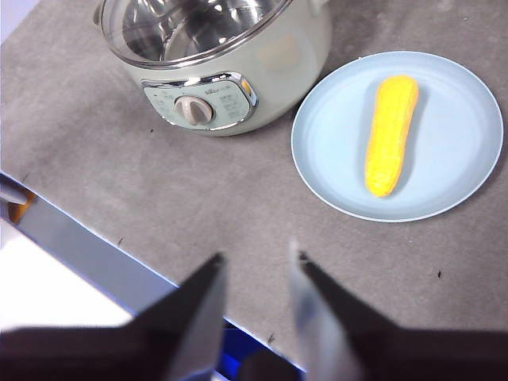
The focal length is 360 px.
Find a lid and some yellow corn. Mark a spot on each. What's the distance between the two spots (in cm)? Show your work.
Lid: at (152, 33), depth ≈ 43.2 cm
Yellow corn: at (398, 91), depth ≈ 35.9 cm
Offset across the image ≈ 28.1 cm
Depth offset = 43.2 - 35.9 = 7.3 cm
Distance = √(offset across the image² + depth offset²) = √(28.1² + 7.3²) = 29.0 cm
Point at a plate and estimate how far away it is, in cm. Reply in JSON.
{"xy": [454, 143], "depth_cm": 35.5}
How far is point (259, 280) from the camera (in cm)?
36.3
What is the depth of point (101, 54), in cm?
60.6
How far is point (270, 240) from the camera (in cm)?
37.6
